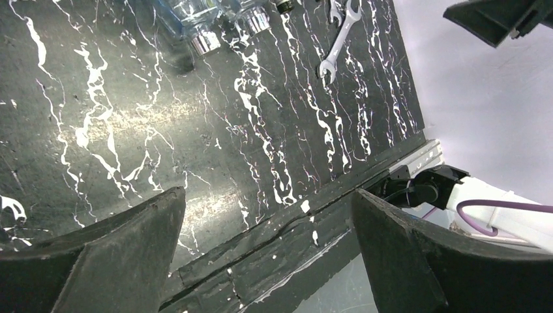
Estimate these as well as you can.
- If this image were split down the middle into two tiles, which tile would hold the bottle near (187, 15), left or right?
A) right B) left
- B
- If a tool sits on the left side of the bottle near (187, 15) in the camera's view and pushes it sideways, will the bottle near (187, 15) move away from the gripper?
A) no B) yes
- A
